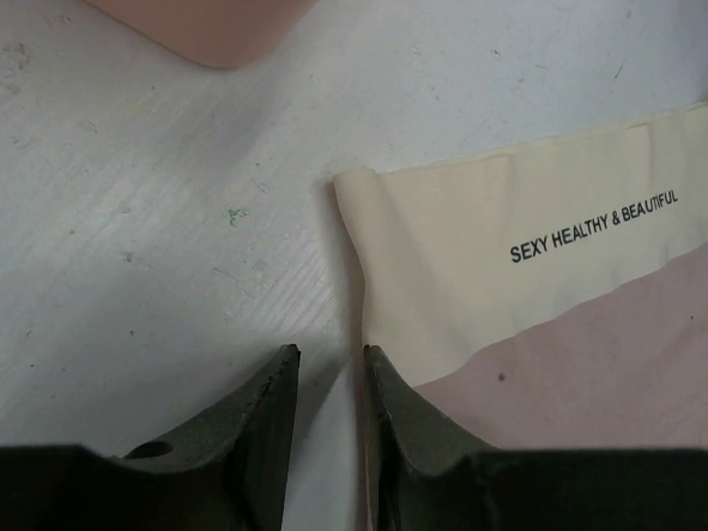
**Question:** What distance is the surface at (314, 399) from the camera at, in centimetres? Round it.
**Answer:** Approx. 16 cm.

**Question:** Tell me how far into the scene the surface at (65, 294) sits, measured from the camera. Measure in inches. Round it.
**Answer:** Approx. 5 in.

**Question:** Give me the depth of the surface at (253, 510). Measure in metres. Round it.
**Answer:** Approx. 0.08 m.

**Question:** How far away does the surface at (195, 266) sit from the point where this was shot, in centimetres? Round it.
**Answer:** Approx. 14 cm.

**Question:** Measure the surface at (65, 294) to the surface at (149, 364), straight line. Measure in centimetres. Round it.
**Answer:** Approx. 3 cm.

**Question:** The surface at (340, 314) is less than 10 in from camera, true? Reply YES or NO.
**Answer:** YES.

